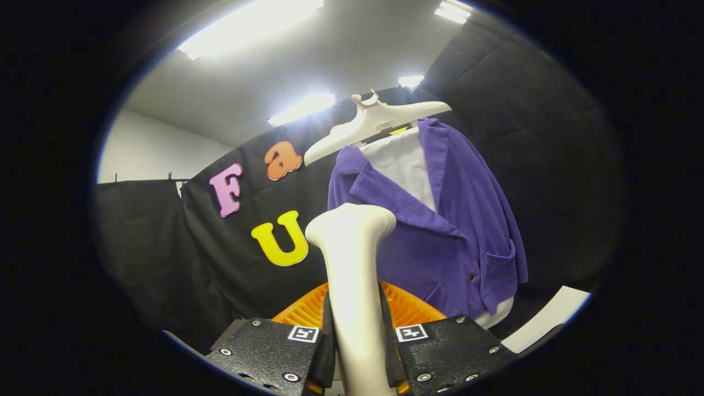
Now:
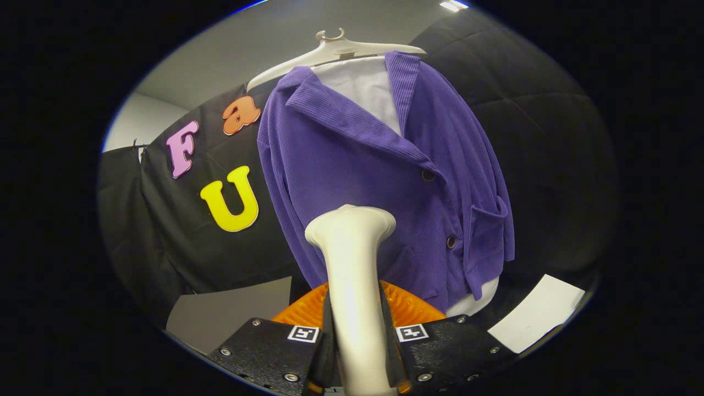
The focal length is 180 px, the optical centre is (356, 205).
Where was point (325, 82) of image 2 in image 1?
[376, 165]
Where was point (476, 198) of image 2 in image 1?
[491, 244]
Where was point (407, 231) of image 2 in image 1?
[439, 273]
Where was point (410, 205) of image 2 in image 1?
[442, 258]
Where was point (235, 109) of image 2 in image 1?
[276, 154]
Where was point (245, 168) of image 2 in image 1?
[294, 213]
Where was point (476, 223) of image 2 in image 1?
[490, 263]
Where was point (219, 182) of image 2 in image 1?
[269, 224]
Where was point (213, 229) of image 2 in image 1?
[264, 263]
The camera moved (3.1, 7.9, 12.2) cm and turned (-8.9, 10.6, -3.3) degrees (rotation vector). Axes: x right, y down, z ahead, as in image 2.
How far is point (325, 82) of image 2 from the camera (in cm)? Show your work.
Match in image 1: (376, 165)
Lens distortion: too large to triangulate
Depth by eye ~ 21.8 cm
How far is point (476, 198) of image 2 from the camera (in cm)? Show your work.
Match in image 1: (491, 244)
Lens distortion: too large to triangulate
Depth by eye ~ 25.5 cm
